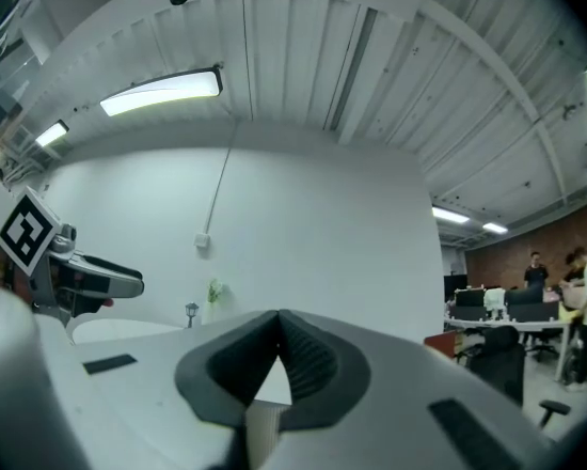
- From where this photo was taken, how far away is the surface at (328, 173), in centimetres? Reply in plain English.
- The camera sees the surface at (328, 173) at a depth of 126.7 cm.
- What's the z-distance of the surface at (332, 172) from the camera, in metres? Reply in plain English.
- The surface at (332, 172) has a depth from the camera of 1.275 m.
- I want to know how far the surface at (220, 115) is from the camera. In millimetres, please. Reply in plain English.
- The z-distance from the camera to the surface at (220, 115) is 1292 mm.
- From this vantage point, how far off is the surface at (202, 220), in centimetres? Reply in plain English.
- In this image, the depth of the surface at (202, 220) is roughly 103.4 cm.
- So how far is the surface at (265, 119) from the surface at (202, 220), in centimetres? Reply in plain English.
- The distance of the surface at (265, 119) from the surface at (202, 220) is about 115.6 cm.
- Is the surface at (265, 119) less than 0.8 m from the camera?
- no
